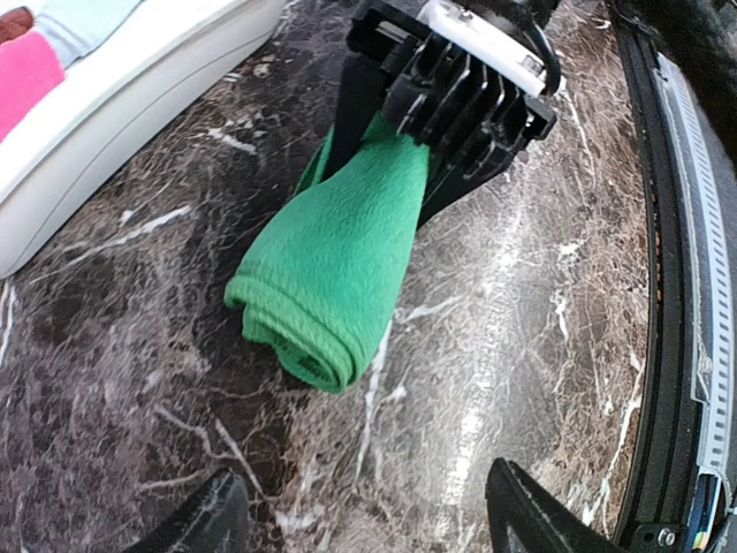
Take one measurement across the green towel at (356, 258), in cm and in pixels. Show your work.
Real size ≈ 6.1 cm
Edges: (282, 209), (400, 288)
Size in pixels = √((400 - 282)² + (288 - 209)²) = 142 px
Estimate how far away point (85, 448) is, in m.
0.16
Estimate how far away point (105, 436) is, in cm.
16.8
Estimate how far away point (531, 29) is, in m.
0.14
